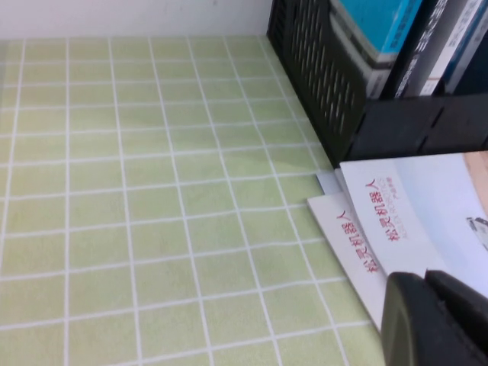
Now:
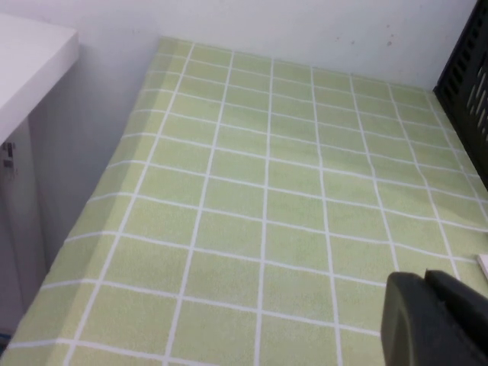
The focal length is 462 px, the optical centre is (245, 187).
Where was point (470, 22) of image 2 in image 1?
out of view
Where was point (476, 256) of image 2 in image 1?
[305, 200]
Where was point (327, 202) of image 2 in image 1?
[181, 187]
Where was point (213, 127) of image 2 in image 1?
[63, 139]
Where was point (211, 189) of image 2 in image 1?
[74, 207]
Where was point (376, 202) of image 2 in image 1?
[223, 174]
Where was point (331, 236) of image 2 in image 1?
[188, 220]
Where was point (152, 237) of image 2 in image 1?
[28, 273]
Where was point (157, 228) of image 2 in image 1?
[31, 263]
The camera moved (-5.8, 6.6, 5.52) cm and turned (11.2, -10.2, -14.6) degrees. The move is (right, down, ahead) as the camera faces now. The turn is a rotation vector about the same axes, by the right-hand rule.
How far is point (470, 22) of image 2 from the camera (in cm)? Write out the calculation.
Same point in image 1: out of view, so can't triangulate
Estimated depth ≈ 52.5 cm
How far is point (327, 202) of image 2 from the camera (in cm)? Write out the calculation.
Same point in image 1: (181, 187)
Lens distortion: small
Without the rotation = (181, 187) rotated by (-11.2, 10.2, 14.6) degrees = (253, 271)
Disparity in x = 253 - 327 = -74 px
Pixels from centre = 253 - 245 = 8 px
Depth = (focal length * move right - pixels from centre * move ahead) / disparity = (462 * (-5.8) - 8 * 5.52) / (-74) = (-2679.6 - 44.16) / (-74) = -2723.76 / (-74) = 36.8 cm
